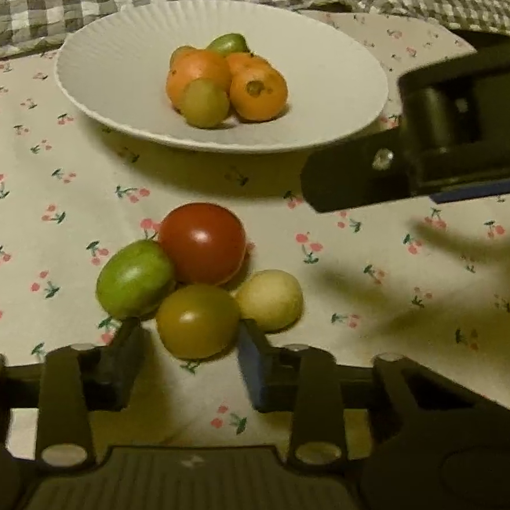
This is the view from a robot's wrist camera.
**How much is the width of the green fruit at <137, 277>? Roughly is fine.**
3 centimetres.

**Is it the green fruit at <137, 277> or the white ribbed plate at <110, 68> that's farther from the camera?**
The white ribbed plate.

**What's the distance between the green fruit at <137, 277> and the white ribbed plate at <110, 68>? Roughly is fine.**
16 centimetres.

